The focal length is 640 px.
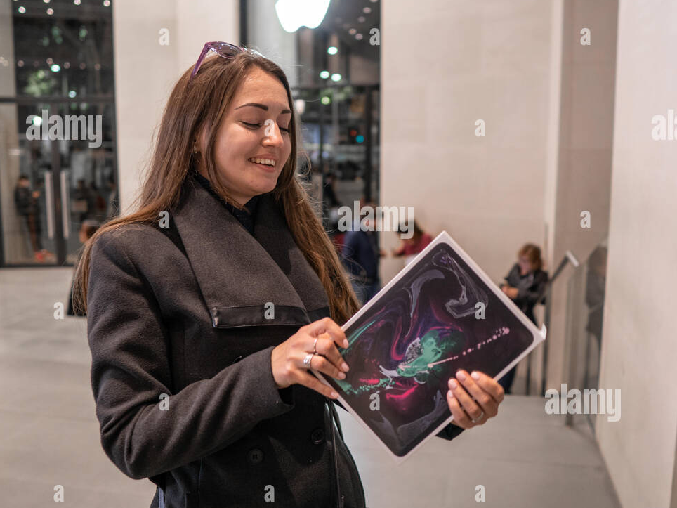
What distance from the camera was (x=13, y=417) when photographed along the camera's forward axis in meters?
4.67

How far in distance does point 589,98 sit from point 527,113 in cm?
111

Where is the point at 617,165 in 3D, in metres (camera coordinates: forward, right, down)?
(3.60, 1.61, -0.51)

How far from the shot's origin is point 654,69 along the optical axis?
2858mm

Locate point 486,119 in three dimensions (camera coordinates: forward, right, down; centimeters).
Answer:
(737, 173, -157)

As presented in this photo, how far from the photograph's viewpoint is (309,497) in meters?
1.31

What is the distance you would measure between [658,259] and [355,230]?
3143 millimetres

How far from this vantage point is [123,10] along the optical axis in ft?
36.0

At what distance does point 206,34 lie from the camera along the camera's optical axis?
1027cm

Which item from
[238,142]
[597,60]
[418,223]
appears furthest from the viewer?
[418,223]

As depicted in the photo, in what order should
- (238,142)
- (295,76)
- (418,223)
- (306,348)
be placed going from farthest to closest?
(295,76) → (418,223) → (238,142) → (306,348)

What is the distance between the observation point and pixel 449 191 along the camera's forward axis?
7.81m

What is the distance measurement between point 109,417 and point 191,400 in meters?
0.14

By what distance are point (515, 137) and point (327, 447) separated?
21.1 ft

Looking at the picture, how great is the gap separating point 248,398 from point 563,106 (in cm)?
584

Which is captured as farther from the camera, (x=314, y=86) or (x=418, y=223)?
(x=314, y=86)

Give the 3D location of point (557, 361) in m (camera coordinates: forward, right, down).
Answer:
(6.34, 2.21, 1.09)

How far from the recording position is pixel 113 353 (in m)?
1.13

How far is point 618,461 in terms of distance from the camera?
133 inches

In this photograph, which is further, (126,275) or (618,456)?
(618,456)

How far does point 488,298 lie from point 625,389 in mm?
2519

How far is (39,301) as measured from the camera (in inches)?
342

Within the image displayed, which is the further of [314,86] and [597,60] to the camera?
[314,86]
